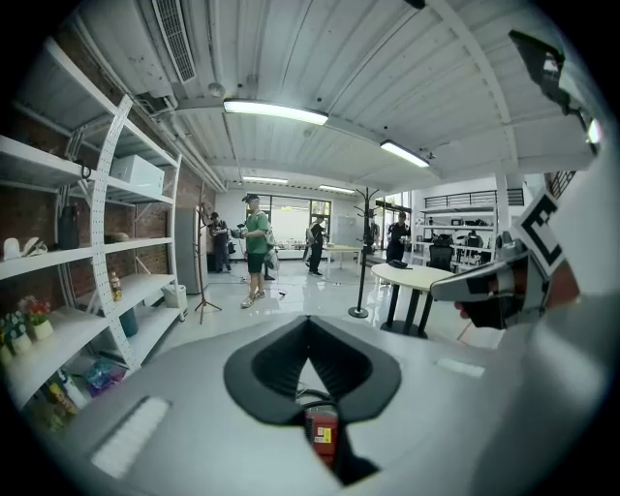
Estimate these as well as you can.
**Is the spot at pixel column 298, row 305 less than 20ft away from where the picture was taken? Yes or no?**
yes

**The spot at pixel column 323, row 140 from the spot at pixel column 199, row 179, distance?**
10.3ft

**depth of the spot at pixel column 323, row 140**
7.8ft

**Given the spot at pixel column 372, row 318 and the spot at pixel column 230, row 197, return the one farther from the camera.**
the spot at pixel column 230, row 197

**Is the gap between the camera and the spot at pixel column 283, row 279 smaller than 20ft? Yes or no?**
yes

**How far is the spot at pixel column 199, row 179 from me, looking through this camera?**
9.9ft

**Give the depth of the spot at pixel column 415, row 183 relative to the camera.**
11.8ft

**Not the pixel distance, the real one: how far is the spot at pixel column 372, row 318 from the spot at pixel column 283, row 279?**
7.0ft

